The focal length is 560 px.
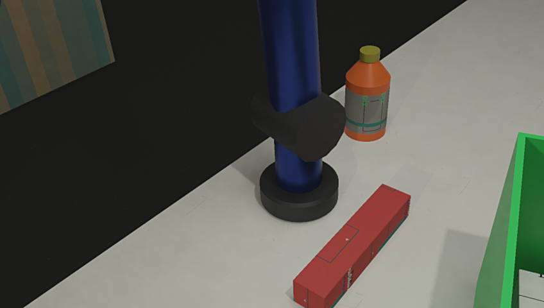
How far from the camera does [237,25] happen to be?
269.7 cm

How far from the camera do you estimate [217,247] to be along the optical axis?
726 mm

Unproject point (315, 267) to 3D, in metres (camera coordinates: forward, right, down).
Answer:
(0.641, 0.050, 0.132)

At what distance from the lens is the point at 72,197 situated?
1749 millimetres

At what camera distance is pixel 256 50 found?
97.87 inches

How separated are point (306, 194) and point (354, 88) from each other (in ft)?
0.646

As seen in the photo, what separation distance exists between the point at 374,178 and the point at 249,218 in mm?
197

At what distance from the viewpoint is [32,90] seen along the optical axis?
2.212 metres

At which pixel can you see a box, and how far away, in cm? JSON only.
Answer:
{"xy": [351, 249], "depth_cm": 66.1}

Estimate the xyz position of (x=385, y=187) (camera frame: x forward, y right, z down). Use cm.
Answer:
(74.5, 15.3, 4.5)

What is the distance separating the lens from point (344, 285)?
2.119 feet

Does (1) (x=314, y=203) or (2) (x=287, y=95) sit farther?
(1) (x=314, y=203)

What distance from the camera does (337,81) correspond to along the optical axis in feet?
7.355

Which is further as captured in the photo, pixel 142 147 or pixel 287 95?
pixel 142 147

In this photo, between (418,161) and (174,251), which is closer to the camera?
(174,251)

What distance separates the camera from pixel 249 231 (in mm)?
747

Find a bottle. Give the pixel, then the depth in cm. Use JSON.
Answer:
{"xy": [367, 97], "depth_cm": 84.1}

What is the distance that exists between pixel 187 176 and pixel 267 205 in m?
1.080

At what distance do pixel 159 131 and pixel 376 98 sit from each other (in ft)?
4.273
